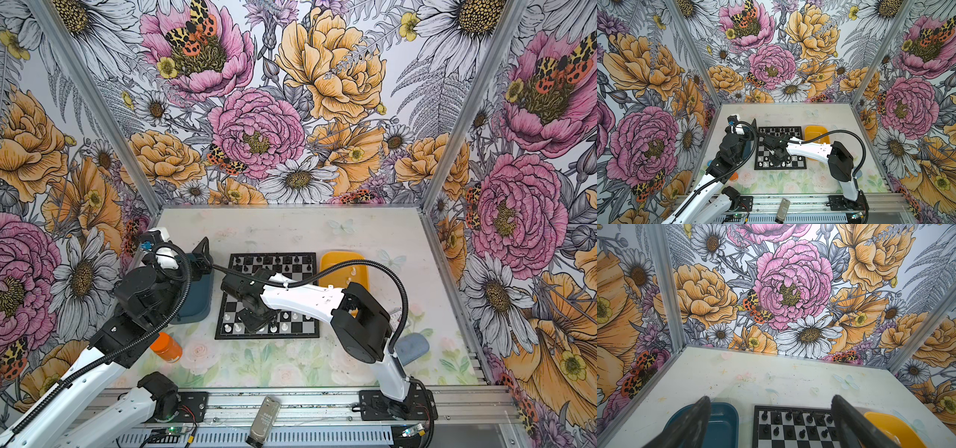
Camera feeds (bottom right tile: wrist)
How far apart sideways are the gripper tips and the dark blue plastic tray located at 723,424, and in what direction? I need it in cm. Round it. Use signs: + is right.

-14

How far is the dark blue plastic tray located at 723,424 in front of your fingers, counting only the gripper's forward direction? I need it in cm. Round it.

16

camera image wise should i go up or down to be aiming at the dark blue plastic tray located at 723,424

down

